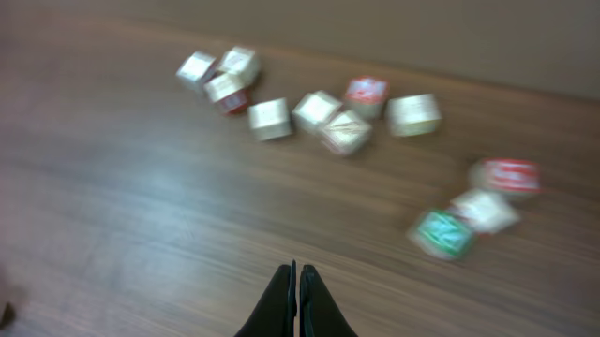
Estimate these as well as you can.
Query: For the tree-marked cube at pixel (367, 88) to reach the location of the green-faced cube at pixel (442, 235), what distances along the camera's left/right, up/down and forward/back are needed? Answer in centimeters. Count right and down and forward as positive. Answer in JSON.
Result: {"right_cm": 5, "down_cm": 13, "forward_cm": -5}
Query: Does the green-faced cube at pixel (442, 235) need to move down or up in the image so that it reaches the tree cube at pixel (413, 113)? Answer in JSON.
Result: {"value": "up"}
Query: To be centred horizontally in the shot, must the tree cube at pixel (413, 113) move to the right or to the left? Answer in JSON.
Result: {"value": "left"}
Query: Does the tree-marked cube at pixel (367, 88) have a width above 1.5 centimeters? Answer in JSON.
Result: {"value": true}
